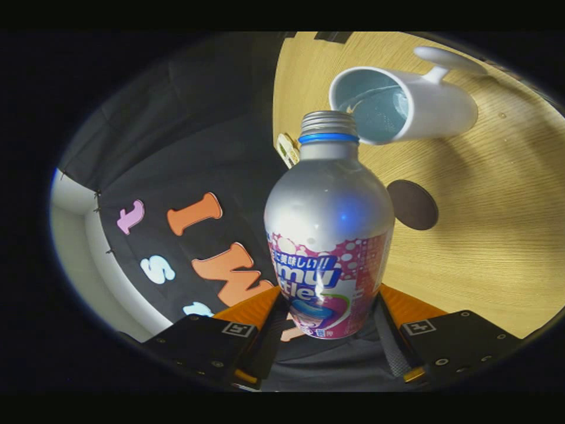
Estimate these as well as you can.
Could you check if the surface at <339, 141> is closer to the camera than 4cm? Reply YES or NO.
NO
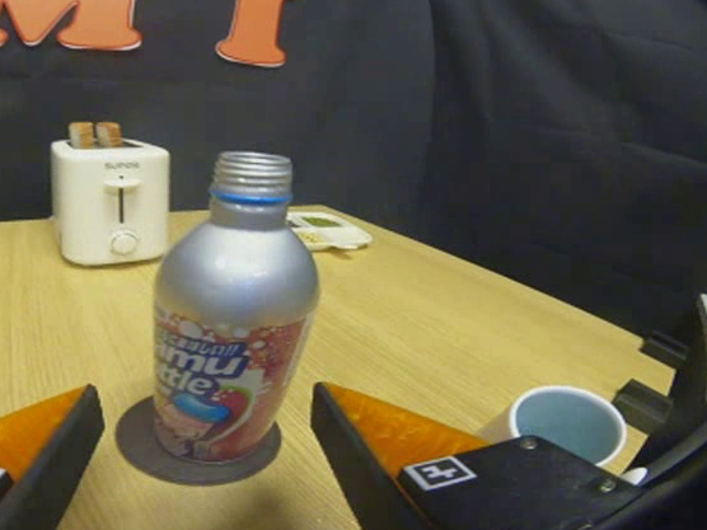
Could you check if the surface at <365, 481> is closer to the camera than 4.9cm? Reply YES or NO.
NO
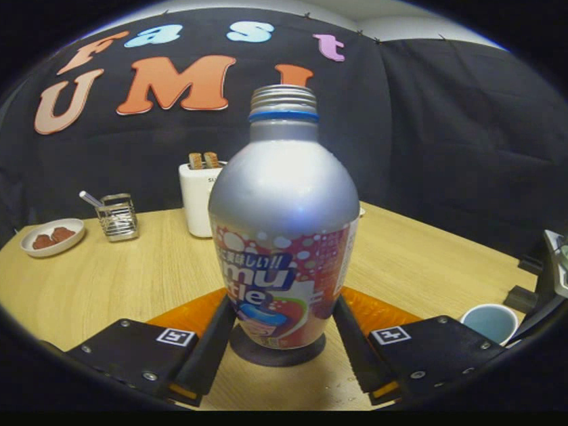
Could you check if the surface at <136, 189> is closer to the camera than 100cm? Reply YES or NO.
YES
